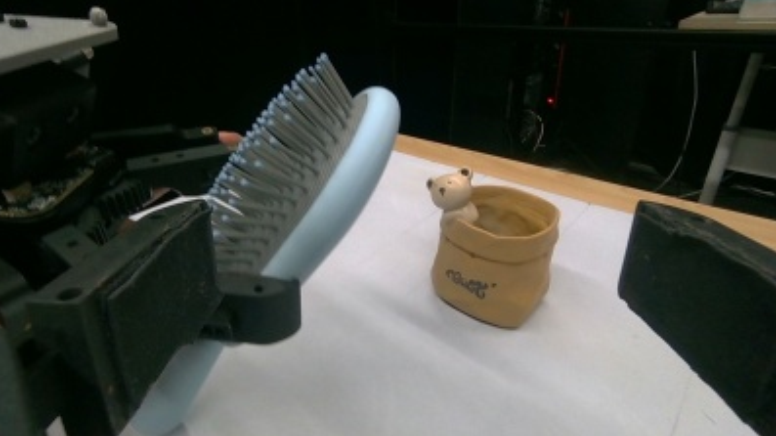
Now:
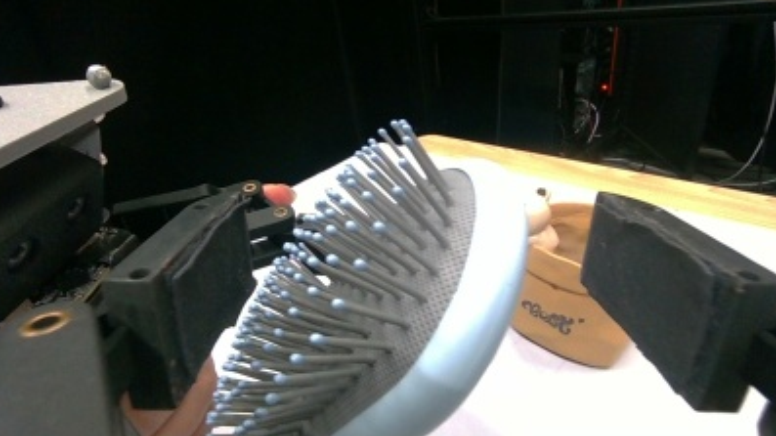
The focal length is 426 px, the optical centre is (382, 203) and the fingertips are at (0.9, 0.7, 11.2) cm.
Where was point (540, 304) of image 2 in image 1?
[461, 271]
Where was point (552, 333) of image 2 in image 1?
[470, 298]
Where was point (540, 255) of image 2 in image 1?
[462, 227]
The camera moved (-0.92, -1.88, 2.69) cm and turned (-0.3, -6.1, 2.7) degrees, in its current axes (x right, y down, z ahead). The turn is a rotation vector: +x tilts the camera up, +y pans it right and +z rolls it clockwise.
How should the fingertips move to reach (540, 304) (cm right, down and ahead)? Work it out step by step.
Same point in image 1: (461, 271)
Lens distortion: small
With the camera's turn undone = (461, 271) rotated by (0.3, 6.1, -2.7) degrees = (512, 265)
Shift in y = 265 − 304 = -39 px
Pixels from centre = 265 − 203 = 62 px
Depth = (focal length × move down − pixels from centre × move ahead) / shift = (426 × (-1.88) − 62 × 2.69) / (-39) = (-800.88 − 166.78) / (-39) = -967.66 / (-39) = 24.8 cm
Right of the camera = (x − centre x) × depth / focal length = (540 − 382) × 24.8 / 426 = 9.2 cm
Down from the camera = (y − centre y) × depth / focal length = (304 − 203) × 24.8 / 426 = 5.9 cm
Offset = (right, down, depth) − fingertips = (9.2, 5.9, 24.8) − (0.9, 0.7, 11.2) = (8.3, 5.2, 13.6) cm
If I closed now, would that point be between the fingertips? no
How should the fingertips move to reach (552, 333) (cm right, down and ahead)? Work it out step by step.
Same point in image 1: (470, 298)
Lens distortion: small
With the camera's turn undone = (470, 298) rotated by (0.3, 6.1, -2.7) degrees = (523, 293)
Shift in y = 293 − 333 = -40 px
Pixels from centre = 293 − 203 = 90 px
Depth = (focal length × move down − pixels from centre × move ahead) / shift = (426 × (-1.88) − 90 × 2.69) / (-40) = (-800.88 − 242.1) / (-40) = -1042.98 / (-40) = 26.1 cm
Right of the camera = (x − centre x) × depth / focal length = (552 − 382) × 26.1 / 426 = 10.4 cm
Down from the camera = (y − centre y) × depth / focal length = (333 − 203) × 26.1 / 426 = 8.0 cm
Offset = (right, down, depth) − fingertips = (10.4, 8.0, 26.1) − (0.9, 0.7, 11.2) = (9.5, 7.3, 14.9) cm
If I closed now, would that point be between the fingertips? no
